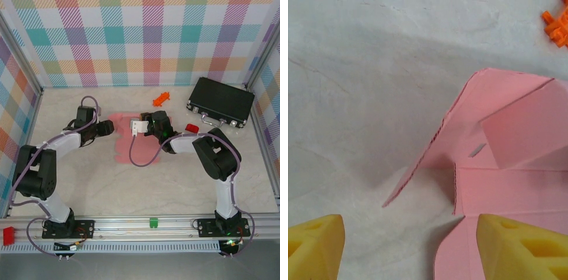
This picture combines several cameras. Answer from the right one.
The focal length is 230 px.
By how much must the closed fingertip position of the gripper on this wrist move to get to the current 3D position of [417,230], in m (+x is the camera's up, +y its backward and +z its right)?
(-0.033, -0.079, -0.001)

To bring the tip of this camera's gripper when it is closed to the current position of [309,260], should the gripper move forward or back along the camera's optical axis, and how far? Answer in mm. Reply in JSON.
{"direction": "back", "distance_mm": 32}

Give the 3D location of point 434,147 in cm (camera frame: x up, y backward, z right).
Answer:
(-0.6, -16.1, 0.4)

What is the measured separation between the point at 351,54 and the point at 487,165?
0.149 m

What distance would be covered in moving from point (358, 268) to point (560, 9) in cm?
39.1

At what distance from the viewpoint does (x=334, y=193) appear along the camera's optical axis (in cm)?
15.2

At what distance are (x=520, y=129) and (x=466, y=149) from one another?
0.166 ft

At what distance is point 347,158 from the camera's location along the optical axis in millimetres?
161

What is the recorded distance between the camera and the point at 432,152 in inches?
6.58

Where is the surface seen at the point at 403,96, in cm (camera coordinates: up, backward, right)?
(3.7, -19.3, -2.1)

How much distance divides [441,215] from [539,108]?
107mm

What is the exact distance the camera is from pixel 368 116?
0.175 metres

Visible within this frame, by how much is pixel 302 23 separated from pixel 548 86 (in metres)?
0.177

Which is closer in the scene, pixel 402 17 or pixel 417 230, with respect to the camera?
pixel 417 230

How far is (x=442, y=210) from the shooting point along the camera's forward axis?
184 millimetres

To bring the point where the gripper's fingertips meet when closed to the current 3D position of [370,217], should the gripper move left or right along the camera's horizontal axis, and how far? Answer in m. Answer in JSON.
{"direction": "left", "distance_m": 0.033}

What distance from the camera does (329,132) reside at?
160 mm

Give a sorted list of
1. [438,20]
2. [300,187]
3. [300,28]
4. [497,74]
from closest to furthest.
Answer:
1. [497,74]
2. [300,187]
3. [300,28]
4. [438,20]

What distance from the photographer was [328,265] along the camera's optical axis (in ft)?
0.245

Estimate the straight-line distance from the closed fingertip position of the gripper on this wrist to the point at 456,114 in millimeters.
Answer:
68

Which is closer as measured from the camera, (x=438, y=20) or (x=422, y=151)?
(x=422, y=151)

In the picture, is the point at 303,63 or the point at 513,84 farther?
the point at 303,63

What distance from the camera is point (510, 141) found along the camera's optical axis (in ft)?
0.437

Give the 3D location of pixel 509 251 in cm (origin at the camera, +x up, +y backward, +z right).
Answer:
(-3.2, -6.8, 2.4)

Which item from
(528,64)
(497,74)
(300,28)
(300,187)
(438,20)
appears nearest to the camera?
(497,74)

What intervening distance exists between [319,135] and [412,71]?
9.8 centimetres

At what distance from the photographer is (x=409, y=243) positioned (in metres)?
0.166
